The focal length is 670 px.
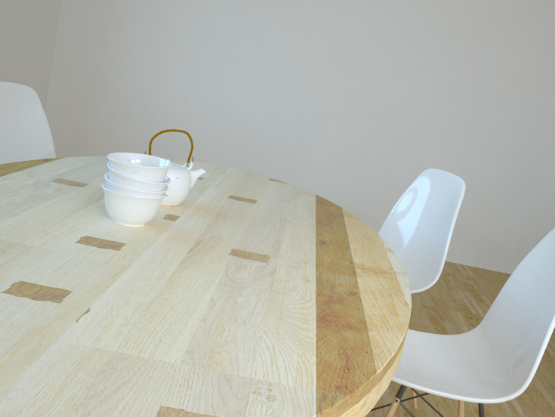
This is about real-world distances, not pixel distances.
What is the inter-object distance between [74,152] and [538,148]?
3.51 metres

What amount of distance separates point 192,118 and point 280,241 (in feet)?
11.3

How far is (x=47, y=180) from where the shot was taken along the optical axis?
191 cm

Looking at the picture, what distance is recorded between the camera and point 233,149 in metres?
5.05

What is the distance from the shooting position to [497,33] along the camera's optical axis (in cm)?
478

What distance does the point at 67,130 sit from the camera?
5095 mm

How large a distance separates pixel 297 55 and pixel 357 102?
564mm

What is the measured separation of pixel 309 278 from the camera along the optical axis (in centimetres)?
147

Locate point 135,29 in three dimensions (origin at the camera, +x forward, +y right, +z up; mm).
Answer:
(4926, -1049, 1321)

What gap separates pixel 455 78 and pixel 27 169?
3.63 m

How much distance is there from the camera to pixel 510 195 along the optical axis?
4999 mm

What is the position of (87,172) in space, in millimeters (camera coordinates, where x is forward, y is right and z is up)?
(2123, -593, 114)

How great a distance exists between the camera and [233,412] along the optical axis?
850 millimetres

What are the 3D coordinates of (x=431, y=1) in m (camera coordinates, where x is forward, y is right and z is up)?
(4.77, 1.13, 1.51)

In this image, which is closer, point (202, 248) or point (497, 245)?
point (202, 248)

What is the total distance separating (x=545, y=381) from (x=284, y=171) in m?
2.53

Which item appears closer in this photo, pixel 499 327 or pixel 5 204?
pixel 5 204

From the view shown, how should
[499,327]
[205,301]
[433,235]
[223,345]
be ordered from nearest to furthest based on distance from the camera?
1. [223,345]
2. [205,301]
3. [499,327]
4. [433,235]

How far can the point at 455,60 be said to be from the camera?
15.9 ft

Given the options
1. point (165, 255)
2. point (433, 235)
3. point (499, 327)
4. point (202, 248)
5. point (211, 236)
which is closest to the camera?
point (165, 255)

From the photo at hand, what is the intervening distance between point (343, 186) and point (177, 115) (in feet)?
4.48

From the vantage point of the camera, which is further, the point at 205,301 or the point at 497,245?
the point at 497,245

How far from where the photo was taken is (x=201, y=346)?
102 cm
